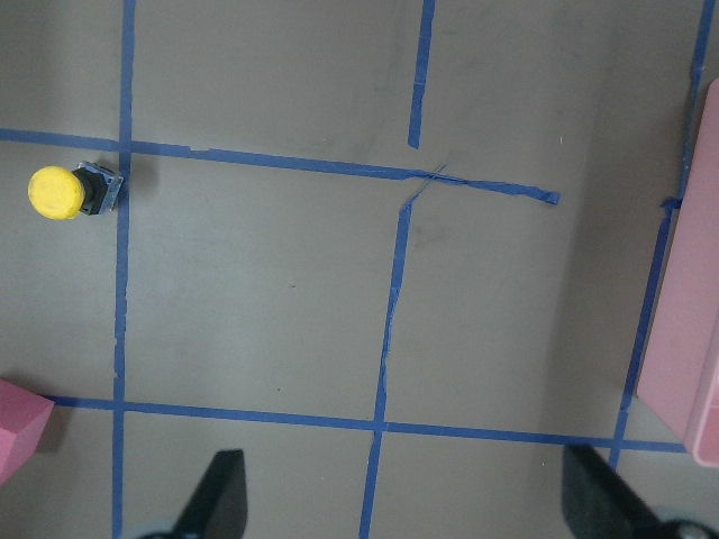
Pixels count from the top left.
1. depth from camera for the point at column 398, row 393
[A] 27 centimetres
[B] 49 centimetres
B
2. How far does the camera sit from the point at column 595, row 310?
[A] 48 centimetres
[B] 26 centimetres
A
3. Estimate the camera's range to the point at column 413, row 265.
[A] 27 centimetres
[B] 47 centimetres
B
